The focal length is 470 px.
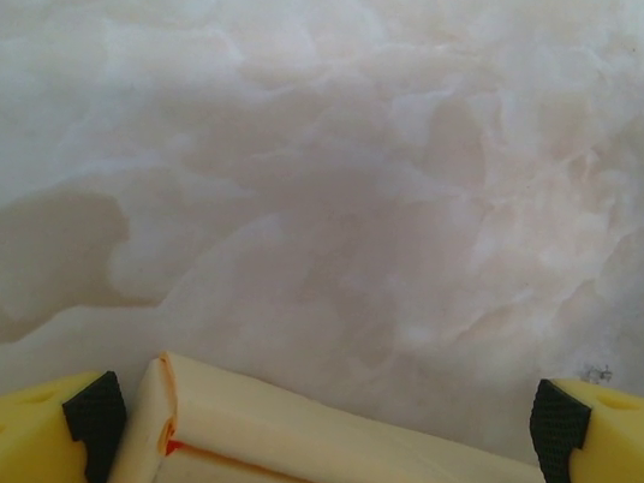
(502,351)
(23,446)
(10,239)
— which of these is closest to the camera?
(23,446)

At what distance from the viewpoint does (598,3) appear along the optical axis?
0.155 meters

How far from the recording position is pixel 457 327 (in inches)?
5.15

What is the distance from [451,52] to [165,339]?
10.5cm

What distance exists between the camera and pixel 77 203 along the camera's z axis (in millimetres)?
93

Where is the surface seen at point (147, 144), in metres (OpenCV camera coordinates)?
(-0.037, -0.020, 0.098)

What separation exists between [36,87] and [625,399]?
12.1 cm

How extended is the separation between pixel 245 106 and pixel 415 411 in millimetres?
88

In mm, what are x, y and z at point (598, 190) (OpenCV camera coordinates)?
(92, -17, 155)

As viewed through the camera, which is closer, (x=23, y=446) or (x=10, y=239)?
(x=23, y=446)

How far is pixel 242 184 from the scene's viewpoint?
106 mm

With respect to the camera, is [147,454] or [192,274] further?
[192,274]

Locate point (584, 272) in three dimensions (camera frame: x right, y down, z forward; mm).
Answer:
(85, 10, 152)

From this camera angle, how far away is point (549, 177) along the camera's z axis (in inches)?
5.72

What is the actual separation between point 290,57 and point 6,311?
0.080 m

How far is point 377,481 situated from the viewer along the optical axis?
81 mm

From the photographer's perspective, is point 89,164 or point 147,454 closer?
point 147,454

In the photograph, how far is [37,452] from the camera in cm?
6.9

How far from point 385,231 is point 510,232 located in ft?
0.140

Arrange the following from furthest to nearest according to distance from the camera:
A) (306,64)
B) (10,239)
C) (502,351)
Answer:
(502,351) → (306,64) → (10,239)

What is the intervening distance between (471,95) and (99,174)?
99mm

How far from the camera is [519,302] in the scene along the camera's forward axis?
0.460ft

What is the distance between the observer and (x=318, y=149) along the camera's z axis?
11.4 centimetres
